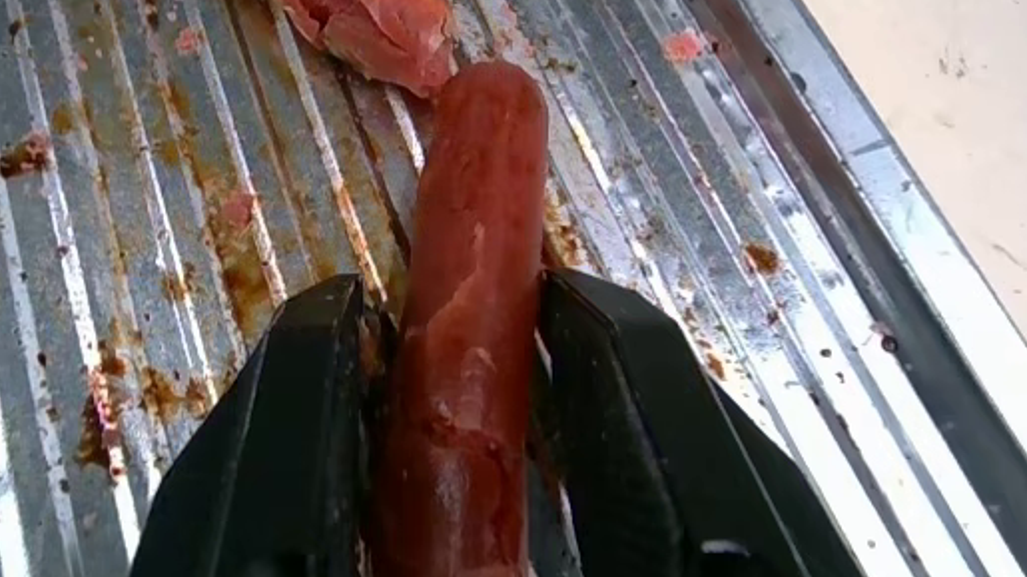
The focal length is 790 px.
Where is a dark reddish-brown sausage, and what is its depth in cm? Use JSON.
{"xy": [465, 276], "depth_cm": 9.9}
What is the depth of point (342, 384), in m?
0.075
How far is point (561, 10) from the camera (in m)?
0.140
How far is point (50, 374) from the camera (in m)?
0.107
